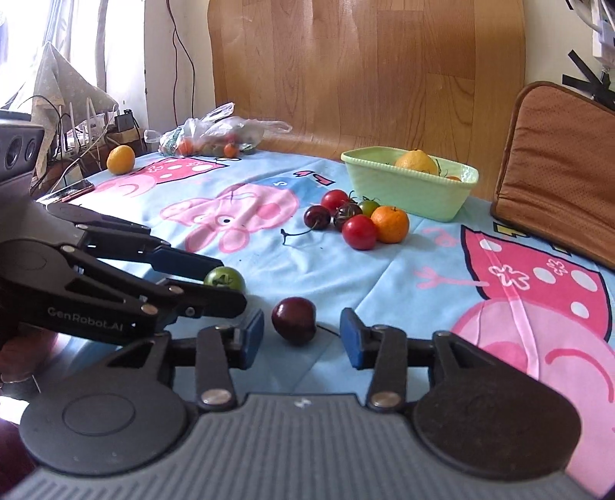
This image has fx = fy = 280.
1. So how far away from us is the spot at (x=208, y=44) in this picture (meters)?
Somewhere near 0.646 meters.
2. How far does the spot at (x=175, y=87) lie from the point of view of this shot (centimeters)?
That's 74.8 centimeters.
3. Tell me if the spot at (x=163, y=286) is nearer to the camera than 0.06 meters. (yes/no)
no
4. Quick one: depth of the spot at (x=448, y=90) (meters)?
Roughly 0.389 meters.
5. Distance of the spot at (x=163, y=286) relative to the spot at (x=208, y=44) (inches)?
About 32.3 inches, straight-line.
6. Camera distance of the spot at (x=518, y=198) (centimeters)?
Roughly 37.1 centimeters.
